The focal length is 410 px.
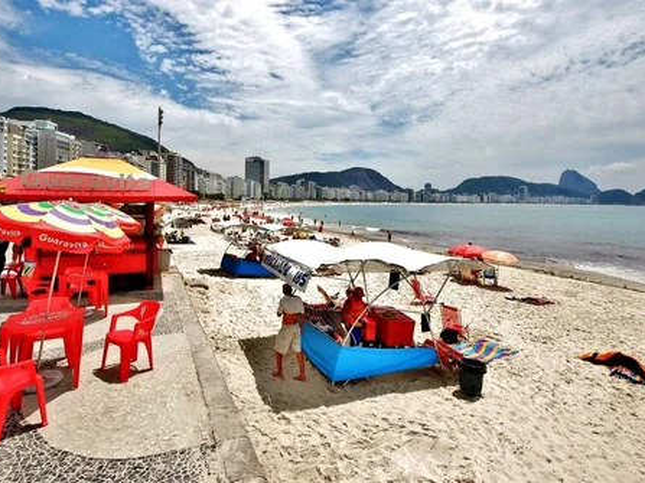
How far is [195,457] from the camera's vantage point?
12.6 feet

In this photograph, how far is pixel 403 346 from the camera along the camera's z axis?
744 cm

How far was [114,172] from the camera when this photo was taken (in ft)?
33.0

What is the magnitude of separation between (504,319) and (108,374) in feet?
35.7

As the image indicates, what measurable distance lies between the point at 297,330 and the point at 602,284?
66.7 ft

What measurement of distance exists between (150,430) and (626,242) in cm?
6230

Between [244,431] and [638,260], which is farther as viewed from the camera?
[638,260]

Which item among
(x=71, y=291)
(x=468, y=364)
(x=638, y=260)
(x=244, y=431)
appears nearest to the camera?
(x=244, y=431)

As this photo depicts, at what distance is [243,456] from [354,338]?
148 inches

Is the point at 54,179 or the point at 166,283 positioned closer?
the point at 54,179

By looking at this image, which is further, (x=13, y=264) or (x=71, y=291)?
(x=13, y=264)

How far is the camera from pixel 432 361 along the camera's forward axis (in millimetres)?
7498

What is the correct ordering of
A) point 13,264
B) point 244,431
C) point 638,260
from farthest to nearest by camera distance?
point 638,260 → point 13,264 → point 244,431

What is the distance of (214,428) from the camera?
4.28 metres

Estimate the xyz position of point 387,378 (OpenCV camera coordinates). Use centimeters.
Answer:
(113, 240, 720)

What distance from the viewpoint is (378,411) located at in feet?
19.7

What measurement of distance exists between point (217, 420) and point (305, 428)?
1.44m

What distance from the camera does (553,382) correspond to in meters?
7.78

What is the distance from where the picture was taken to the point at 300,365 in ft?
22.5

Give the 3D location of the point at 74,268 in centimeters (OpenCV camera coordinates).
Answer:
(-569, 63, 916)

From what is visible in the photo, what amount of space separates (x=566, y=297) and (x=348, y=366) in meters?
13.6

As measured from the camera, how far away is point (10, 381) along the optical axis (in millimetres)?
3870

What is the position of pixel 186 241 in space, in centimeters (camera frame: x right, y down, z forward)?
(-895, 1, 2657)
